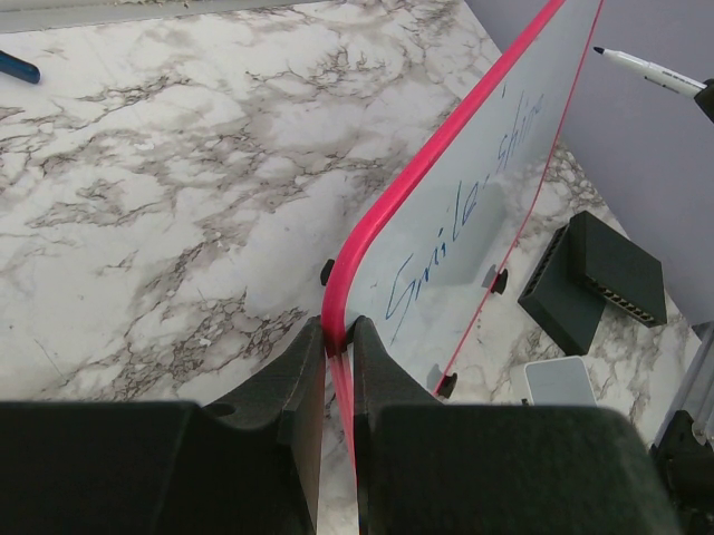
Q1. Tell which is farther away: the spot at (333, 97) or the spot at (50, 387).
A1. the spot at (333, 97)

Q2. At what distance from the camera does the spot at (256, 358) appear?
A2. ~352 mm

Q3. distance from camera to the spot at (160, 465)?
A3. ~31 mm

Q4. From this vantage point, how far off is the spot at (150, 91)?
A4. ~388 mm

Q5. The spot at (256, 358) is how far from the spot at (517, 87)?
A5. ~266 mm

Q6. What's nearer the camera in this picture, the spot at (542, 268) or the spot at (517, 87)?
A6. the spot at (517, 87)

